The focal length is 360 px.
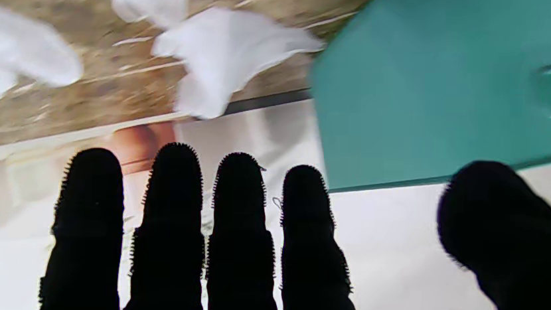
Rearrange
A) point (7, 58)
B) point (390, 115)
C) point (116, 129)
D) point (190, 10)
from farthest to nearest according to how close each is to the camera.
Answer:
point (116, 129)
point (390, 115)
point (190, 10)
point (7, 58)

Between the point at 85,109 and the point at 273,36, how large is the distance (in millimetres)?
236

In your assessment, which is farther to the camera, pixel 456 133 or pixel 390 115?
pixel 390 115

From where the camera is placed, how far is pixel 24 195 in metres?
0.536

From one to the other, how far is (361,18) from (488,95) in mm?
127

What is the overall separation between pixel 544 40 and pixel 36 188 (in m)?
0.629

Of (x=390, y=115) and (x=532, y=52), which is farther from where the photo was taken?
(x=390, y=115)

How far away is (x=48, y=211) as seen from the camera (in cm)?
53.7

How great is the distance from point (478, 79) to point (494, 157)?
0.046 metres

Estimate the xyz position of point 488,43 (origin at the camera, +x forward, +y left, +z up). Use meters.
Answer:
(0.228, -0.123, 0.064)

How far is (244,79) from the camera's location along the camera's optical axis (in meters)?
0.344

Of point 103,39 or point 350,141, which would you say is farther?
point 350,141

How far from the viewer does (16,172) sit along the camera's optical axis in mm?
540

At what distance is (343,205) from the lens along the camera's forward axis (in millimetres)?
619

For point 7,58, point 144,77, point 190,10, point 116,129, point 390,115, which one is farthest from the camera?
point 116,129

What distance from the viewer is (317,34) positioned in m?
0.346

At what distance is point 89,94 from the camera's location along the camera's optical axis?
0.357 m

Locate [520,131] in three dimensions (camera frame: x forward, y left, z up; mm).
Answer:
(217, -137, 13)

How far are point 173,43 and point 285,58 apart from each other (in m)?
0.127

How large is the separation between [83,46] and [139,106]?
6.99 inches

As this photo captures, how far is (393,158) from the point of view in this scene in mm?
295

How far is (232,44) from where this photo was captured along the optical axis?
278 mm

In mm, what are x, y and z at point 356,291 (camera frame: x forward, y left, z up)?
(602, -134, -228)
